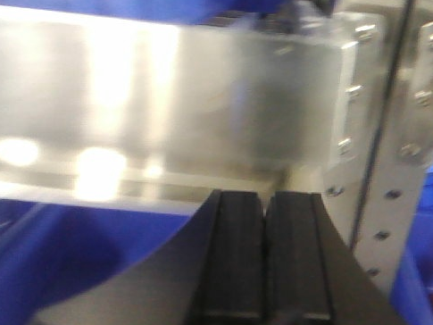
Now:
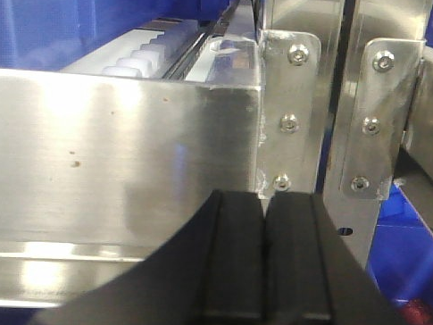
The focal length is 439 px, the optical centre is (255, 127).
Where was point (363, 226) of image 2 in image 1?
[410, 190]
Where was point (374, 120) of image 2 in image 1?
[427, 93]
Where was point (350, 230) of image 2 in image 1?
[398, 193]
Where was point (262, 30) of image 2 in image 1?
[333, 13]
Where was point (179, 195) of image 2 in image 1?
[287, 123]
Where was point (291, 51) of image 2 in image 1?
[360, 30]
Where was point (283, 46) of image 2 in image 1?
[353, 26]
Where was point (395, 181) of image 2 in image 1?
out of view
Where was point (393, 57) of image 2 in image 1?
out of view
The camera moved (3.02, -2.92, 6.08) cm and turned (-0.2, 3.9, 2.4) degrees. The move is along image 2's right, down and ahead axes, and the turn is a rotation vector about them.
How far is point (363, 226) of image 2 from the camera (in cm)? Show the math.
In image 1: (410, 190)
Lens distortion: small
Without the rotation = (410, 190) rotated by (0.2, -3.9, -2.4) degrees = (379, 181)
Parallax in y = 181 - 226 = -45 px
Pixels from centre = 181 - 127 = 54 px
Depth = (focal length * move down - pixels from centre * move ahead) / parallax = (439 * (-2.92) - 54 * 6.08) / (-45) = (-1281.88 - 328.32) / (-45) = -1610.2 / (-45) = 35.8 cm
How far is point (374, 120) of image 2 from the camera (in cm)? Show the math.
In image 1: (427, 93)
Lens distortion: small
Without the rotation = (427, 93) rotated by (0.2, -3.9, -2.4) degrees = (392, 86)
Parallax in y = 86 - 120 = -34 px
Pixels from centre = 86 - 127 = -41 px
Depth = (focal length * move down - pixels from centre * move ahead) / parallax = (439 * (-2.92) - (-41) * 6.08) / (-34) = (-1281.88 - (-249.28)) / (-34) = -1032.6 / (-34) = 30.4 cm
